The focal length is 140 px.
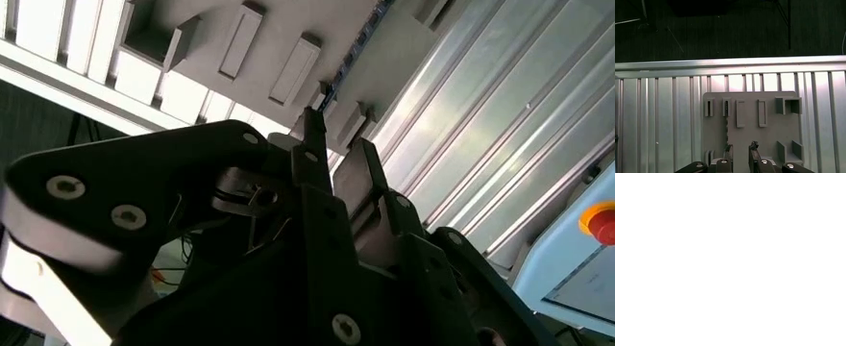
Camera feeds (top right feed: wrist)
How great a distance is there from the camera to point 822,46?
118.8cm

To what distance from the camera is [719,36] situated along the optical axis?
117.6 centimetres

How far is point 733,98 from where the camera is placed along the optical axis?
313 mm

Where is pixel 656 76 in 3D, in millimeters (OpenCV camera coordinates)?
(-169, -27, 322)

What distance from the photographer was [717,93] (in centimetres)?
31.5

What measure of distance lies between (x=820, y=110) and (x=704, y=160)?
0.283m

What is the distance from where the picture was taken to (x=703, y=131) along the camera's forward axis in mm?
309

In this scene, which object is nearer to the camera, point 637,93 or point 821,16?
point 637,93

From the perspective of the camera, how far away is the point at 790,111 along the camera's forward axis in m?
0.315

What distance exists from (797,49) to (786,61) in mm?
989

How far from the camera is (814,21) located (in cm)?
121.0

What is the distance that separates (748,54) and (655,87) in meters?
0.946

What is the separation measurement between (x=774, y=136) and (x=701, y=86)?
0.637 ft

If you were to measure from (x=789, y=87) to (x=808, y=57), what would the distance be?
0.084m

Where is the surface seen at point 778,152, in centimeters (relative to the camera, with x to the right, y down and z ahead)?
(10.3, 13.8, 30.5)

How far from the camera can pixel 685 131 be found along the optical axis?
1.033ft

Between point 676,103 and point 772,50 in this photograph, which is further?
point 772,50

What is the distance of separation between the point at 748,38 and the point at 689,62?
0.955m

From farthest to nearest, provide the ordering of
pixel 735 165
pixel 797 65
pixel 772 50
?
pixel 772 50, pixel 797 65, pixel 735 165

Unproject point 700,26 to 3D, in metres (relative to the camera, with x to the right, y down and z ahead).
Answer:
(-0.248, -0.511, 1.179)

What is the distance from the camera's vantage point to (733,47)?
1.171 m

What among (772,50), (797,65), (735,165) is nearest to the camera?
(735,165)

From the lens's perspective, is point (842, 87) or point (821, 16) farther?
point (821, 16)
